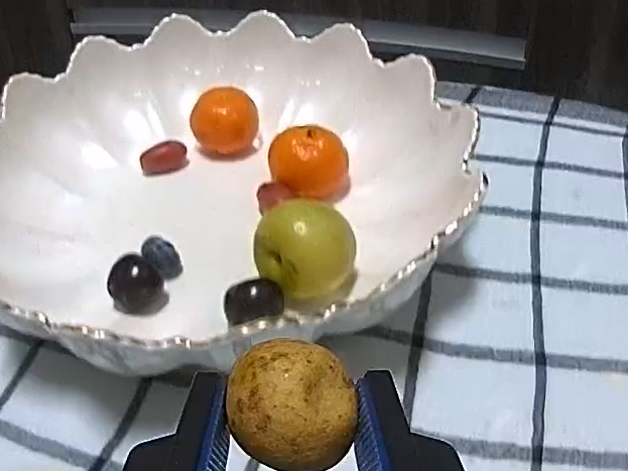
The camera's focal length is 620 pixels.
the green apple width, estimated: 4.7 centimeters
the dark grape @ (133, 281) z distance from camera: 28.9 centimeters
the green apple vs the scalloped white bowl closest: the green apple
